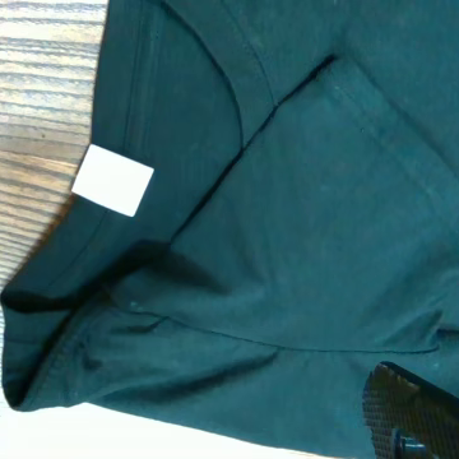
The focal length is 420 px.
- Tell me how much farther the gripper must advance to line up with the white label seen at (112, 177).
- Around 13.1cm forward.
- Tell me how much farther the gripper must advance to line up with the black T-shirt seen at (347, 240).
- Around 13.8cm forward.
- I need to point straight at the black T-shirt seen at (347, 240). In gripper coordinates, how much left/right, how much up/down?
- Move the gripper 10.0cm to the right and 3.6cm down.
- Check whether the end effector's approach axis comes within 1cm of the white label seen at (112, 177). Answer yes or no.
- No
